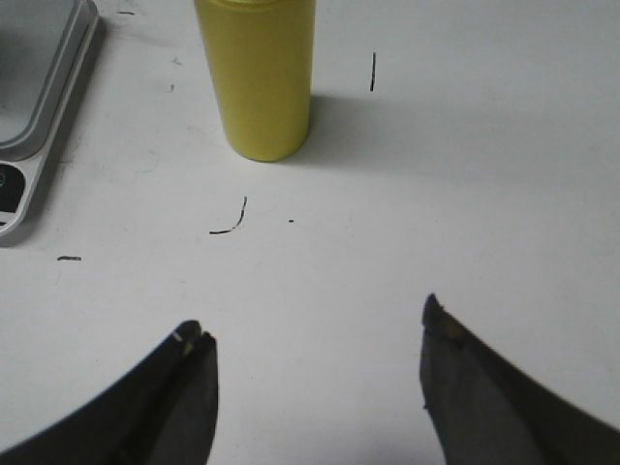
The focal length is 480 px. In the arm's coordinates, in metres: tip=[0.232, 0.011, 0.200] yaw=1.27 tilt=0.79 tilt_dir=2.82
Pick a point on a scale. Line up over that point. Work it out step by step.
Scale: at (46, 34)
Going straight down, the gripper lands at: (314, 407)
Offset right in the image ≈ -0.185 m
Offset up in the image ≈ 0.246 m
Image right, in the arm's axes = (cos(yaw), sin(yaw)) = (cos(1.27), sin(1.27)) = (0.296, 0.955)
Image up, in the arm's axes = (-sin(yaw), cos(yaw)) = (-0.955, 0.296)
Move = offset right × image right + offset up × image up = -0.185 × (0.296, 0.955) + 0.246 × (-0.955, 0.296) = (-0.290, -0.104) m
Target = tip + move = (0.232, 0.011) + (-0.290, -0.104) = (-0.058, -0.093) m
Length of the move = √((-0.290)² + (-0.104)²) = 0.308 m
Lined up before moving (within 0.02 m)? 0.308 ≥ 0.02, so no
